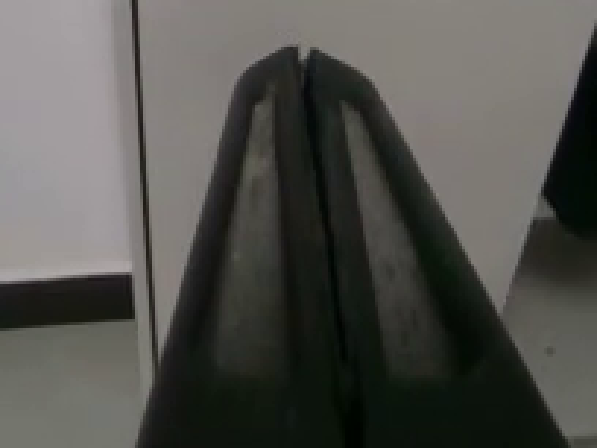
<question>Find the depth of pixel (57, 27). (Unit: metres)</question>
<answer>About 0.682 metres.</answer>
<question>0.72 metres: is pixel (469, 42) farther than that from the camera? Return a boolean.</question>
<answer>False</answer>
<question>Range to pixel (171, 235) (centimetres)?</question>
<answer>About 48.8 centimetres.</answer>
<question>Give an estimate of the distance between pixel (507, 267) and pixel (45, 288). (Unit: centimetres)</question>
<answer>About 46.8 centimetres.</answer>
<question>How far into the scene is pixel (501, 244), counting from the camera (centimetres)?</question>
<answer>About 55.8 centimetres.</answer>
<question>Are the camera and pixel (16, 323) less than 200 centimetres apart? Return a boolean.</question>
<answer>True</answer>
